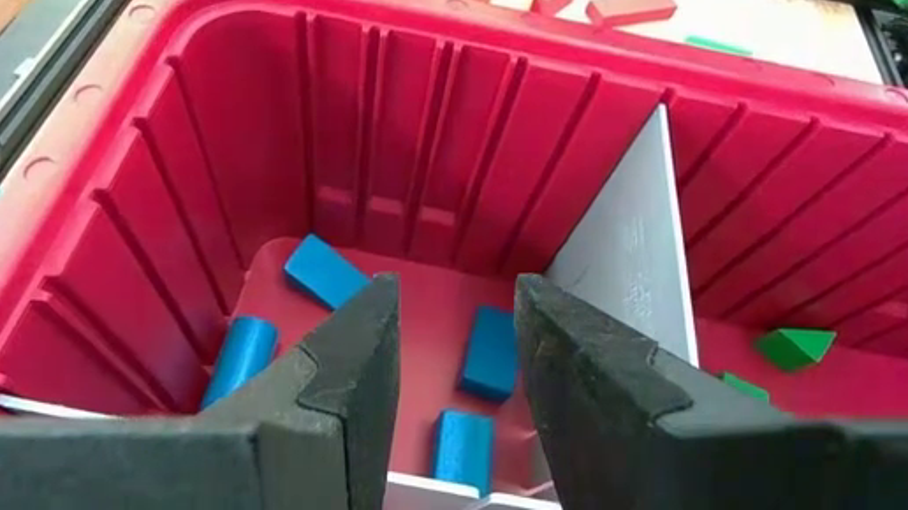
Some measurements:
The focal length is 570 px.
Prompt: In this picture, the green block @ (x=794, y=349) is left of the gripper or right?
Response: Right.

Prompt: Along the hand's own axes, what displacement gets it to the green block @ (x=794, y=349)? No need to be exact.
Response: 9 in to the right; 6 in down; 8 in forward.

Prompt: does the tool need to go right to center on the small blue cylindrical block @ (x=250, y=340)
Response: No.

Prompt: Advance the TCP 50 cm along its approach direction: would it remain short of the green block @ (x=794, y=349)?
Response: No.

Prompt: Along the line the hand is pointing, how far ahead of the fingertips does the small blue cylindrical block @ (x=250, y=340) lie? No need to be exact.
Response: 7 in.

